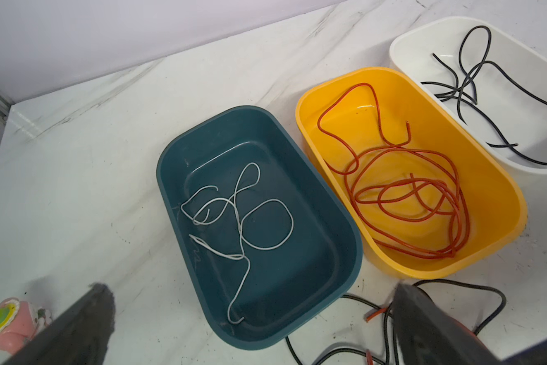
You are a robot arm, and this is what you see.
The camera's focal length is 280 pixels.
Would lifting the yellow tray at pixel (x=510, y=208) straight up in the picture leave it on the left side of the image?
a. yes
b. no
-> b.
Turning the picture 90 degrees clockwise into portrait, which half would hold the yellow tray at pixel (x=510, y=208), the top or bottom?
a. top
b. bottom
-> b.
